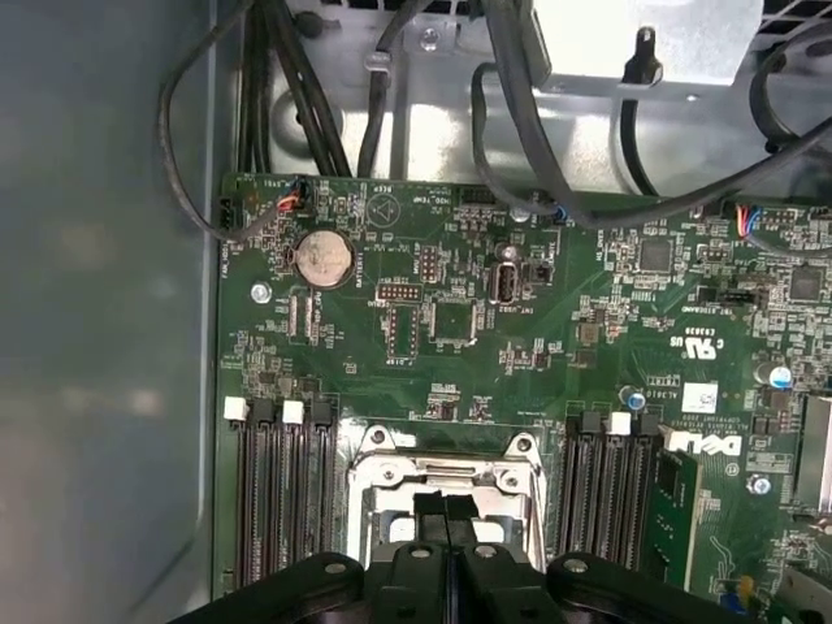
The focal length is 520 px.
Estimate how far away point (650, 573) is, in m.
0.19
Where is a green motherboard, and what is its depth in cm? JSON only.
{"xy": [520, 338], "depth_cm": 19.8}
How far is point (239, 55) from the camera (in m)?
0.20
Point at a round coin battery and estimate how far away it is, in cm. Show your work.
Position in the image: (323, 259)
Edges: (303, 238), (344, 278)
Size in the image = √((344 - 303)² + (278 - 238)²) = 57 px
Physical size ≈ 2.1 cm
Depth = focal length · physical size / size in the image = 520 · 2.1 / 57 = 19.2 cm
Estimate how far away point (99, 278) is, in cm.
12.7
